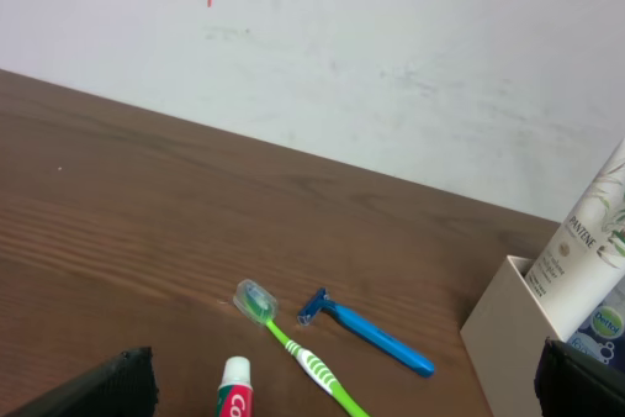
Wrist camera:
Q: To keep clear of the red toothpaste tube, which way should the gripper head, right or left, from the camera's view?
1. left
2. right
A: 2
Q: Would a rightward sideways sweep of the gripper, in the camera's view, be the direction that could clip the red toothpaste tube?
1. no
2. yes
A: 1
